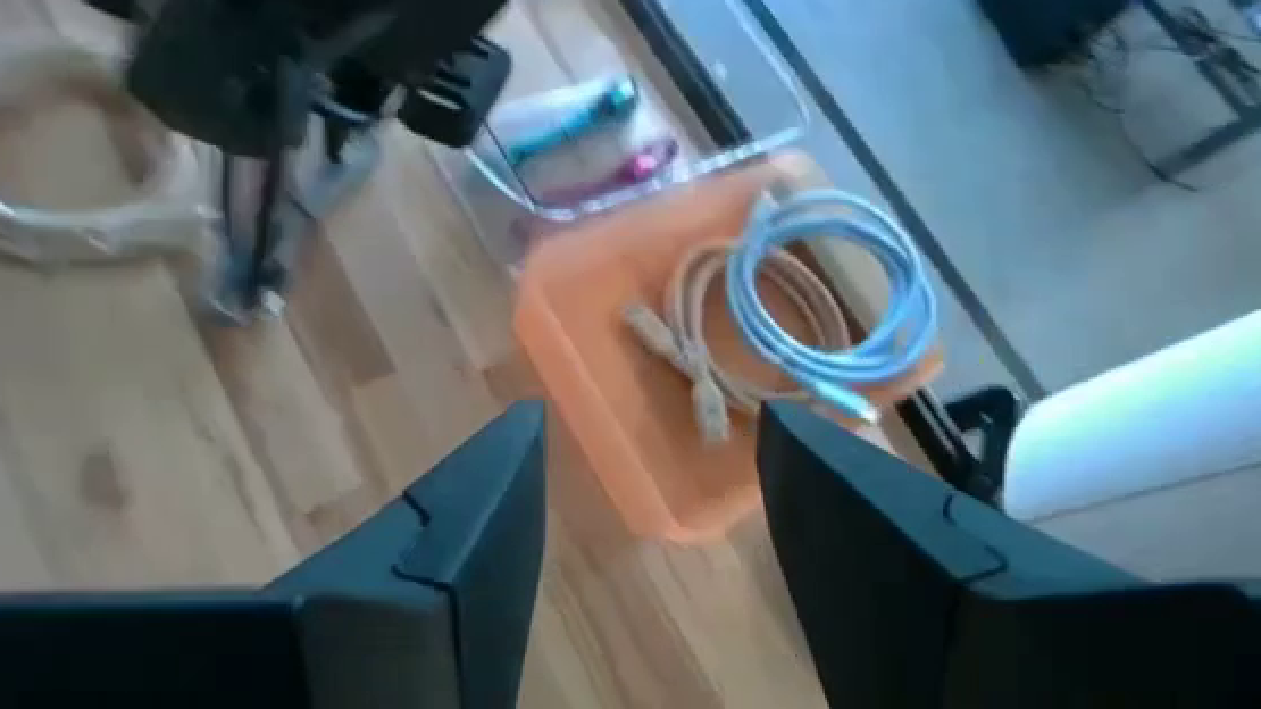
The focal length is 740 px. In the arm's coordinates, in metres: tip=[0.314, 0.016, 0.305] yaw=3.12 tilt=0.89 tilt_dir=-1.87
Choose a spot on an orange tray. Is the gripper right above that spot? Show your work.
Orange tray: at (678, 482)
Where the gripper would land: (414, 610)
Gap right in the image ≈ 0.157 m
Gap up in the image ≈ 0.081 m
Image right, in the arm's axes = (cos(yaw), sin(yaw)) = (cos(3.12), sin(3.12)) = (-1.000, 0.022)
Image up, in the arm's axes = (-sin(yaw), cos(yaw)) = (-0.022, -1.000)
Move = gap right × image right + gap up × image up = 0.157 × (-1.000, 0.022) + 0.081 × (-0.022, -1.000) = (-0.159, -0.078) m
Goal = tip + move = (0.314, 0.016) + (-0.159, -0.078) = (0.155, -0.062) m
Distance to move = √((-0.159)² + (-0.078)²) = 0.177 m
Lined up (within 0.02 m)? 0.177 ≥ 0.02, so no
